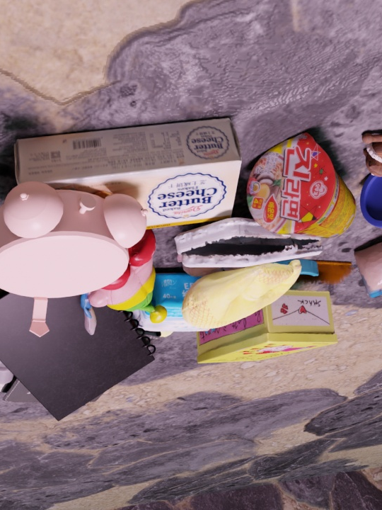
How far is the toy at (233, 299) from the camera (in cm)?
80.1
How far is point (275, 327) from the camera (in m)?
0.942
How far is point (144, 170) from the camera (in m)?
0.616
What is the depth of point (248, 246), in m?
0.733
